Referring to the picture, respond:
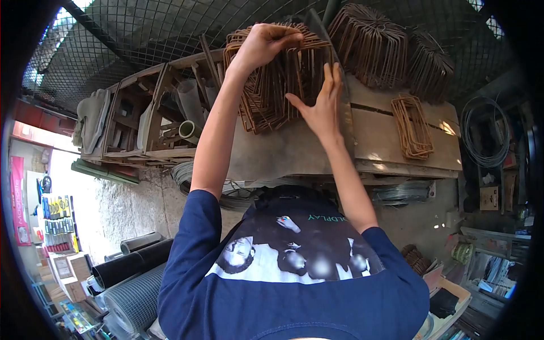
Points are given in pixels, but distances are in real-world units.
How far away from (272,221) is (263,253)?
4.27 inches

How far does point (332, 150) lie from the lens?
0.347 m

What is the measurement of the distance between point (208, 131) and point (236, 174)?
209mm

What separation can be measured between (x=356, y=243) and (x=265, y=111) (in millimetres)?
382

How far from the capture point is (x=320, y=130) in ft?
1.133

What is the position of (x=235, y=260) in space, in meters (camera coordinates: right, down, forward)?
(-0.054, 0.129, 0.219)

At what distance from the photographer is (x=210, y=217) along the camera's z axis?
10.19 inches

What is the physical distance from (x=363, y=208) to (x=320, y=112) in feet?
0.754

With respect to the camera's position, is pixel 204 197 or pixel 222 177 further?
pixel 222 177

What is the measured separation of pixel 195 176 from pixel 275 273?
0.694ft

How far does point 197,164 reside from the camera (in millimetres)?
292

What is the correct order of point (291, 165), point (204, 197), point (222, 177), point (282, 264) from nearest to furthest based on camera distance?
point (282, 264), point (204, 197), point (222, 177), point (291, 165)

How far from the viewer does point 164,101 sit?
0.765 m

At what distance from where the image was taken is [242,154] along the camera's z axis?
0.469 metres

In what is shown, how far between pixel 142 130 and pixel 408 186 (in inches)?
72.19

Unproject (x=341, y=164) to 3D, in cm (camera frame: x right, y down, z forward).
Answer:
(14.3, -0.9, 35.1)

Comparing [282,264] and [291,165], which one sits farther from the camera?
[291,165]

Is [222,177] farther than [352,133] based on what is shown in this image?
No

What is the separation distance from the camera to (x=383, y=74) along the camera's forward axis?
416 mm

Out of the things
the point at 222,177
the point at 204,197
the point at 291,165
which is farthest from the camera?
the point at 291,165

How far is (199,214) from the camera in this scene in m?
0.252

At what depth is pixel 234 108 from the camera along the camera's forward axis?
28.3 centimetres

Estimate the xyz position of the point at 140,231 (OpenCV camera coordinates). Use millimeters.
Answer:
(-1599, 740, 1540)
